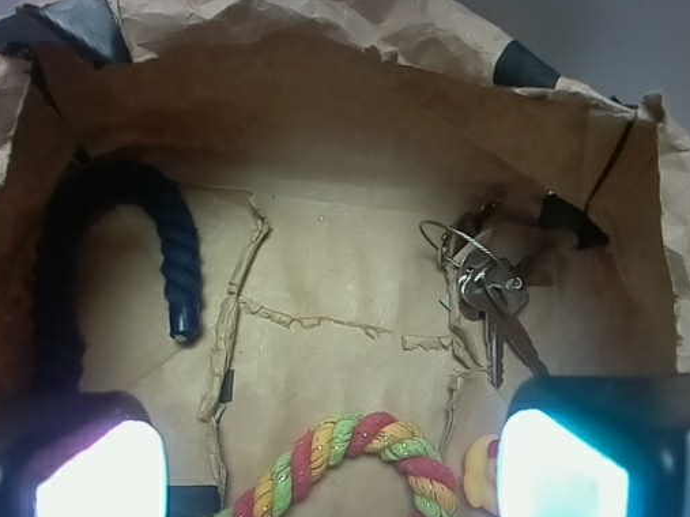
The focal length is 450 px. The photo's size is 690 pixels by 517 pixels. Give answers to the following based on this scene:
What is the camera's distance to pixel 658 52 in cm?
18.7

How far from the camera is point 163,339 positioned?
197 millimetres

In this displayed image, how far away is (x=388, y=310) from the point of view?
0.219 metres

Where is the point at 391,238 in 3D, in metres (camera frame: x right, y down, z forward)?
(0.024, -0.010, 0.231)

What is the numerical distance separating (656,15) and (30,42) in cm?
21.9

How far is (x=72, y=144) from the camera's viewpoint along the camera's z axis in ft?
0.618

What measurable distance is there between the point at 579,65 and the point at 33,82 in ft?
0.688

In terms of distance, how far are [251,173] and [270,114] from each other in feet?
0.106

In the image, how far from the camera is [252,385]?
197 mm

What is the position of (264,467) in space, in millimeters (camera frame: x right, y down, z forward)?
(-34, 89, 186)

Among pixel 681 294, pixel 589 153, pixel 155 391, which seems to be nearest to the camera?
pixel 681 294

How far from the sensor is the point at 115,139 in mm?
205

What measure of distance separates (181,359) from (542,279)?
17.8 centimetres

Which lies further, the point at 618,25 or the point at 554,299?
the point at 554,299

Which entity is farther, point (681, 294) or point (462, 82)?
point (462, 82)

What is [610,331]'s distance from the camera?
0.666 ft

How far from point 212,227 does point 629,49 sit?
0.202m

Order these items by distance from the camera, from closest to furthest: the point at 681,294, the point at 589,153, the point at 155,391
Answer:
the point at 681,294 < the point at 589,153 < the point at 155,391

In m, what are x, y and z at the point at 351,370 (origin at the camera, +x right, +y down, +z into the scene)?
(0.003, 0.052, 0.208)

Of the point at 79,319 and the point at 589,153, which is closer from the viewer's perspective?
the point at 589,153

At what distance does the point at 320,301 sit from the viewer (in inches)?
8.49

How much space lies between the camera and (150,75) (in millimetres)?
170

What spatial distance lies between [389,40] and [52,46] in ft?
0.347
